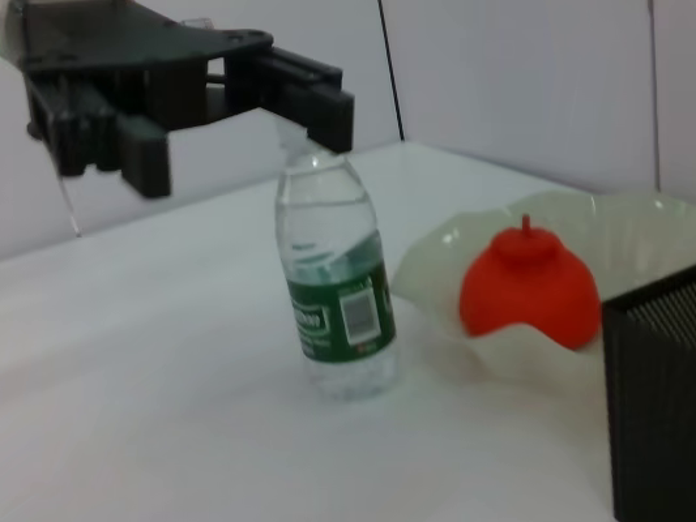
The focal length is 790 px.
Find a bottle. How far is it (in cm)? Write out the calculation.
Location: (328, 235)
Endpoints: (286, 276), (381, 254)
Apparent size = sqrt((381 - 286)**2 + (276 - 254)**2) = 98 px
Physical size ~ 5.6 cm
Distance = focal length * physical size / apparent size = 790 * 5.6 / 98 = 45.1 cm
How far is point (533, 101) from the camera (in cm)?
77.4
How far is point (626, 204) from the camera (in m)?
0.560
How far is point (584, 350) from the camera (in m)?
0.480
